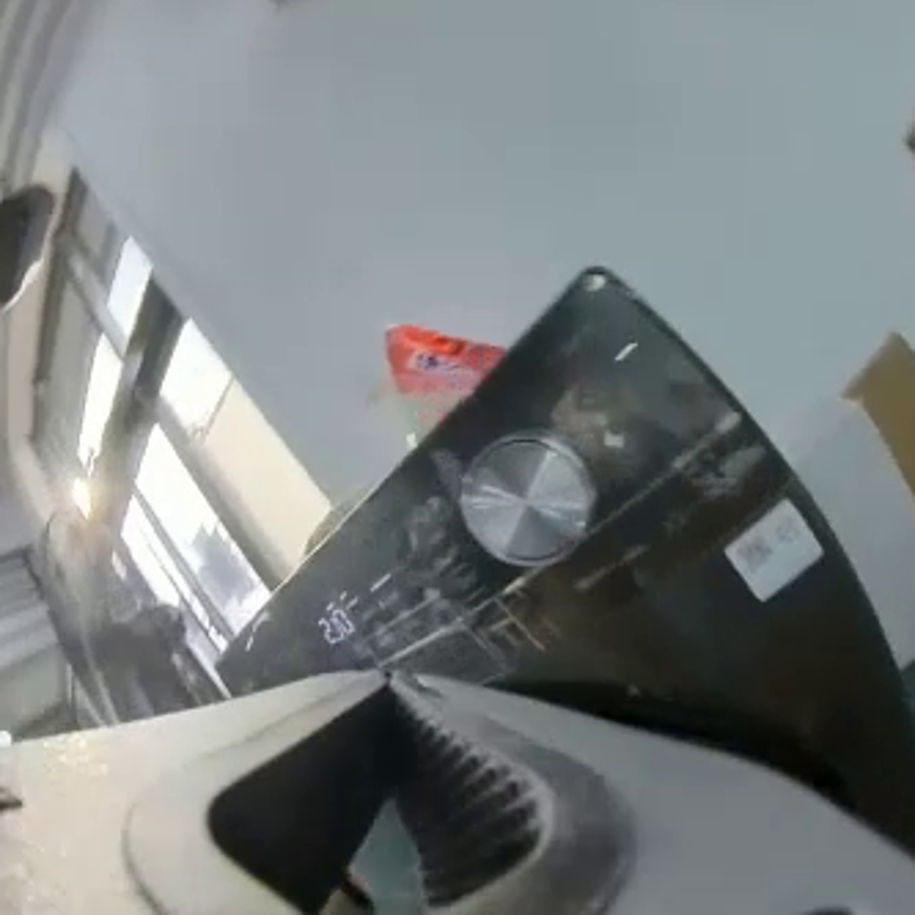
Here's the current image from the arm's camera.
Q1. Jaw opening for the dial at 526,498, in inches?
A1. 2.6in

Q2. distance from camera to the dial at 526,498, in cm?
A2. 19.9cm

